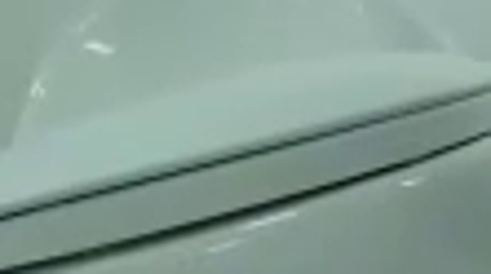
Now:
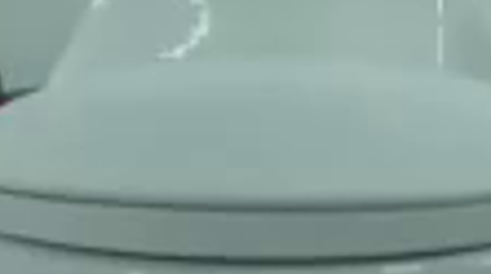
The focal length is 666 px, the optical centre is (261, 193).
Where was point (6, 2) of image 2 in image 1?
out of view
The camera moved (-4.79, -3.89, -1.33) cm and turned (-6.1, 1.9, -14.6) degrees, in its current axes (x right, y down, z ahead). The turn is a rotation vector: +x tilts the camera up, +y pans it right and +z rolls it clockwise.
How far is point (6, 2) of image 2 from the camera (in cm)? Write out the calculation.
Match in image 1: out of view, so can't triangulate
Estimated depth ≈ 101.1 cm
